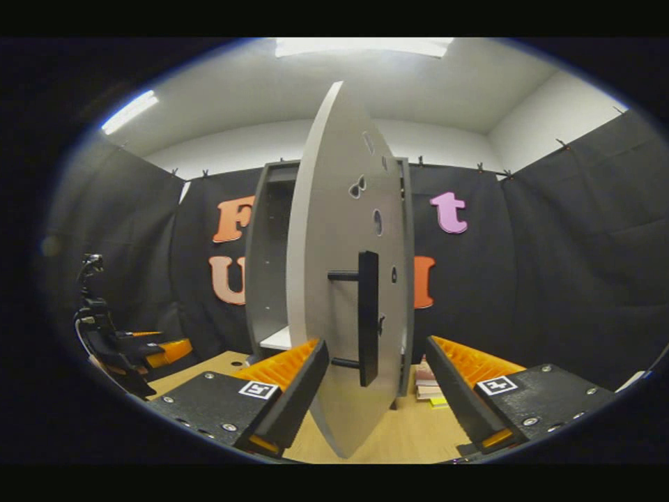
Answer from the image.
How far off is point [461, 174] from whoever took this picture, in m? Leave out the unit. 1.079
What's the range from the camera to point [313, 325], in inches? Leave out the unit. 6.2
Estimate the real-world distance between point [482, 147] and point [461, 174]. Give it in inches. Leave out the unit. 56.8
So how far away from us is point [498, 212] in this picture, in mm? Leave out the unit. 976
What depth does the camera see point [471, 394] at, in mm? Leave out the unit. 60
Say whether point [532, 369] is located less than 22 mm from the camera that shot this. no
